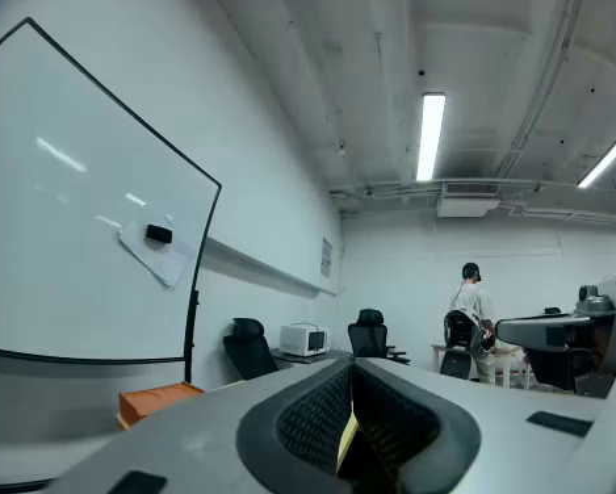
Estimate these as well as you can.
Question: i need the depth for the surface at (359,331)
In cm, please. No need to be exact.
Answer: 210cm.

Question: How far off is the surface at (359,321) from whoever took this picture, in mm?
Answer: 2128mm.

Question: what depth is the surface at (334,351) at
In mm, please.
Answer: 1861mm.

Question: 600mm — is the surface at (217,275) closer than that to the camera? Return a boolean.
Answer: False

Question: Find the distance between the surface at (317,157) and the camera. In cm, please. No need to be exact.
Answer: 252cm.

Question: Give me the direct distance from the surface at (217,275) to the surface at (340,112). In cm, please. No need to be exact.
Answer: 209cm.

